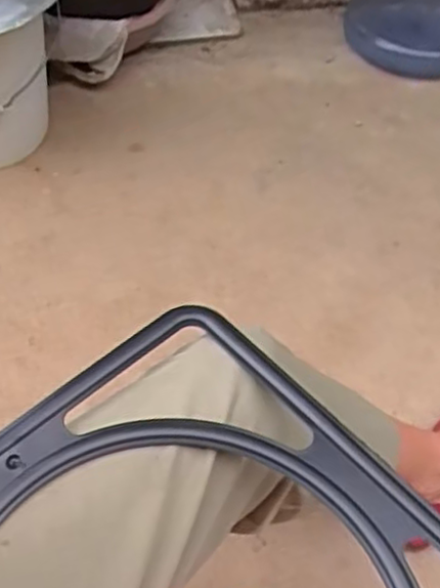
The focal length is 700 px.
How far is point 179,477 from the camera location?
40.8 cm

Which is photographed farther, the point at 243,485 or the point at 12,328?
the point at 12,328

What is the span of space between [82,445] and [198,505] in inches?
3.11

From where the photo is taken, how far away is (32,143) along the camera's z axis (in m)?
1.063

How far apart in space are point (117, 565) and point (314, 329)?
0.573 m

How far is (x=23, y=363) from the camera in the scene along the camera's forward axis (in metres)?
0.848

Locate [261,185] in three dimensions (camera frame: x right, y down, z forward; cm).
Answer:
(5.9, -16.0, 107.3)

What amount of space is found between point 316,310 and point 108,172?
383 mm

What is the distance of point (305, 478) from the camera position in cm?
40.3

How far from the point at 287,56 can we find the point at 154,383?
3.219ft

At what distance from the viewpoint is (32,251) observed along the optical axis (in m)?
0.959

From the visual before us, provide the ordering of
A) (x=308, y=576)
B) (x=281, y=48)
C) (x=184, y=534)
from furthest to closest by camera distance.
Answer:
(x=281, y=48)
(x=308, y=576)
(x=184, y=534)

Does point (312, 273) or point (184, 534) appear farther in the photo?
point (312, 273)

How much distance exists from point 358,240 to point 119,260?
348 mm

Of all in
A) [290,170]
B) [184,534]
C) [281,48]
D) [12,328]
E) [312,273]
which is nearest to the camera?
[184,534]

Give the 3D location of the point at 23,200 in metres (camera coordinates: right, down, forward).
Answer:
(-0.291, -0.138, 1.012)

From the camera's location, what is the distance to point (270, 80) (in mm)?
1236

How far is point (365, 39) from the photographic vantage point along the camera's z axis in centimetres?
131.8

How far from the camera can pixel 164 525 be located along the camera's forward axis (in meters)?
0.402

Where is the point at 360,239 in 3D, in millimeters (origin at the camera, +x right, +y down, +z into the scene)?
(199, -76, 1040)

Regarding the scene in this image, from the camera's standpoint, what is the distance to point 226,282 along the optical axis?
956 mm

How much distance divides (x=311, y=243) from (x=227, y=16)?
22.07 inches

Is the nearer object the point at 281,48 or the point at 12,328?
the point at 12,328
